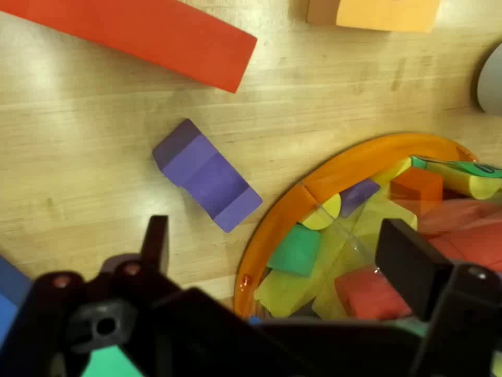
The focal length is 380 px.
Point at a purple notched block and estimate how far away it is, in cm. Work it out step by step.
Position in the image: (210, 178)
Opposite edges: (166, 136), (243, 220)
Span in the image = √((243 − 166)² + (220 − 136)²) = 114 px
Physical span ≈ 8.5 cm
Depth = focal length × physical span ÷ span in the image = 380 × 8.5 ÷ 114 = 28.3 cm
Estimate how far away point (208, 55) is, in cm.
22.5
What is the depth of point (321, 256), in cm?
30.5
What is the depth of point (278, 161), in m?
0.32
